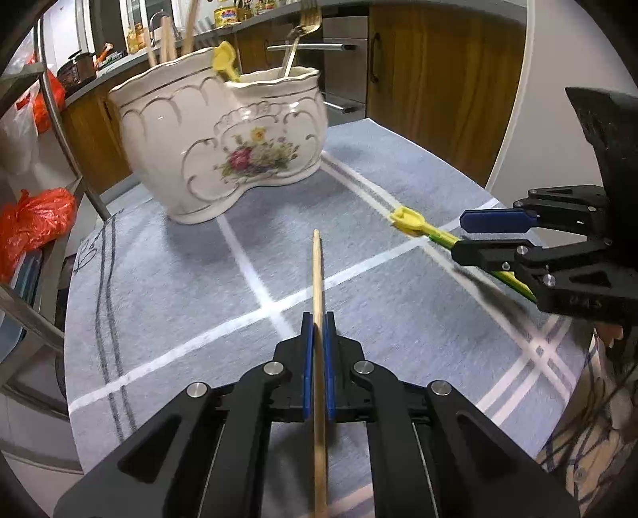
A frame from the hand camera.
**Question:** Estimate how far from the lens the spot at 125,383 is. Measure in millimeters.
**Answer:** roughly 105 millimeters

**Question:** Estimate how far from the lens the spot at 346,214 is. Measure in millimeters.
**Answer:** roughly 187 millimeters

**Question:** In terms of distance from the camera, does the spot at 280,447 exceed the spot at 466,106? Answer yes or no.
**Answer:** no

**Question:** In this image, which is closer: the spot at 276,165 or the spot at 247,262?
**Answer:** the spot at 247,262

